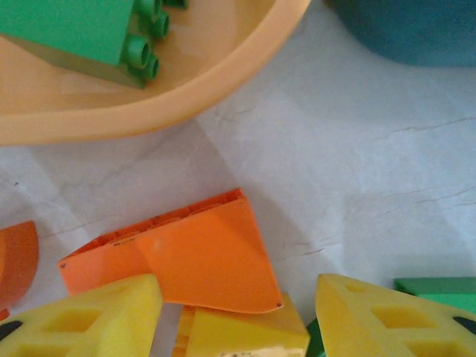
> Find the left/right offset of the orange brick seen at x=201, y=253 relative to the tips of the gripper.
Left 1.1 centimeters
